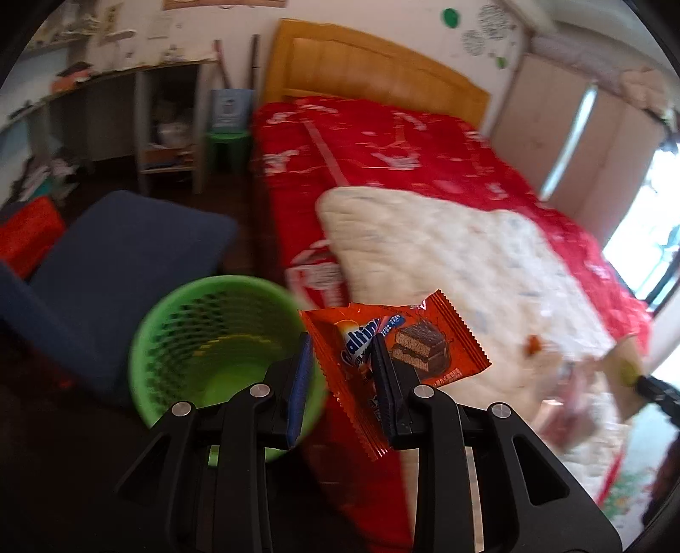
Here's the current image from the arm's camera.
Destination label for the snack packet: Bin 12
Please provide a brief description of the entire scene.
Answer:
The photo shows a bedroom containing a bed with a wooden headboard, a padded seat and a desk with shelves. In the foreground, black gripper jaws hold a snack packet near a plastic basket. Bright light enters through a window on the right.
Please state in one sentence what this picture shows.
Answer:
A gripper holds a packaged snack in a bedroom, with a bed and a plastic basket in view.
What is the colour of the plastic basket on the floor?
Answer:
Bright green
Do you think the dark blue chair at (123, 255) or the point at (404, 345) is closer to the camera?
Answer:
point at (404, 345)
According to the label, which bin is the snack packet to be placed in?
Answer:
The snack packet is to be placed in Bin 12.
